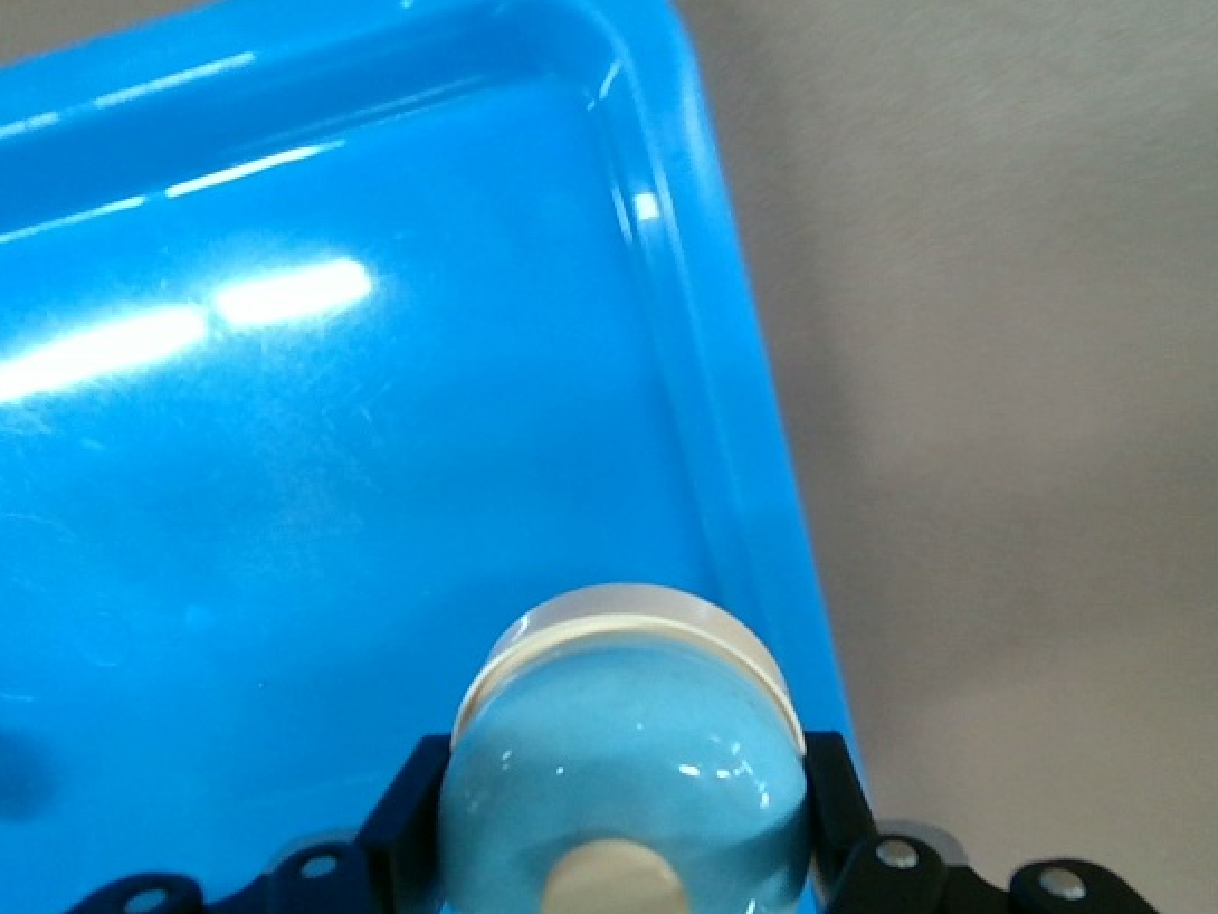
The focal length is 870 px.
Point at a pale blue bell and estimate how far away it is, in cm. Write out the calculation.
Location: (615, 787)
Edge pixels: (443, 785), (805, 785)
Apparent size = 805 - 443 = 362 px
Real size: about 5.3 cm
Depth = focal length * real size / apparent size = 870 * 5.3 / 362 = 12.7 cm
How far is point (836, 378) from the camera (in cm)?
21.1
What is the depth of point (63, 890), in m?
0.258
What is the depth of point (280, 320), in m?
0.213
